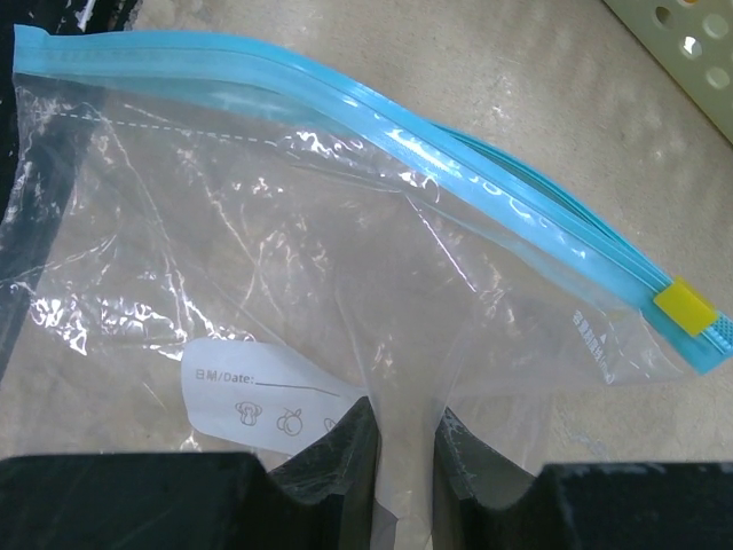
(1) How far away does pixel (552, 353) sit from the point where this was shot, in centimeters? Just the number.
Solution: 19.2
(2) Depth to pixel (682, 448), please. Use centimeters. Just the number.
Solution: 18.9
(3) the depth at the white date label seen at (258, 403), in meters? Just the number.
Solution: 0.190
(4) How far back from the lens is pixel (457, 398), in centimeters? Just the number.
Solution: 19.6
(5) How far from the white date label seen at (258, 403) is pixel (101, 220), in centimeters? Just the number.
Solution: 9.8
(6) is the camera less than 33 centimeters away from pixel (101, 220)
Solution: yes
